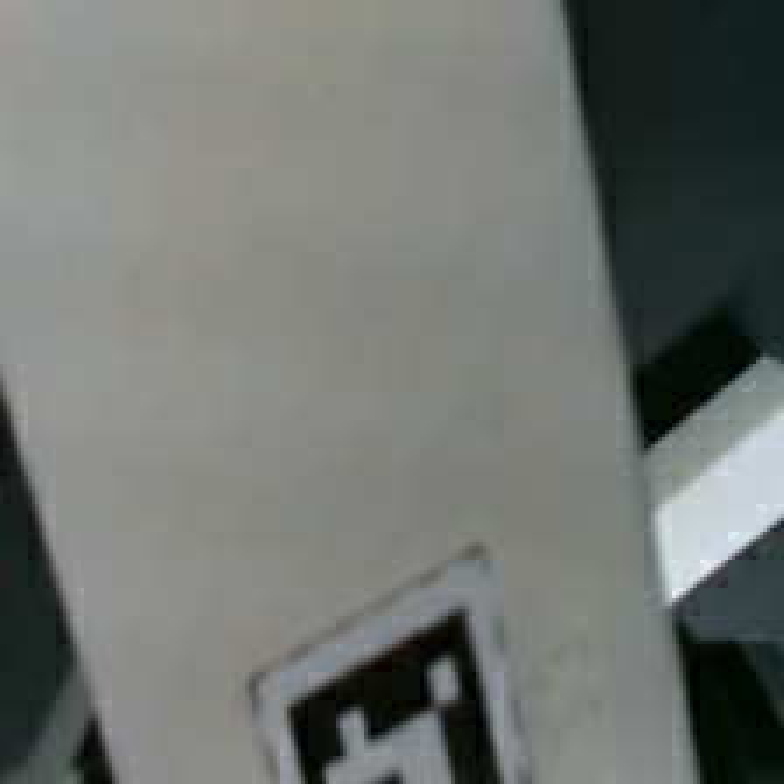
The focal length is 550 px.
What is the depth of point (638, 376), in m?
0.217
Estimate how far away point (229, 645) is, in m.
0.057
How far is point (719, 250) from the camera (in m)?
0.212
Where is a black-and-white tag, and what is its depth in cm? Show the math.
Location: (418, 691)
Edges: (260, 715), (507, 666)
Apparent size = sqrt((507 - 260)^2 + (715 - 666)^2) = 252 px
Physical size: about 2.6 cm
Depth = focal length * physical size / apparent size = 550 * 2.6 / 252 = 5.7 cm
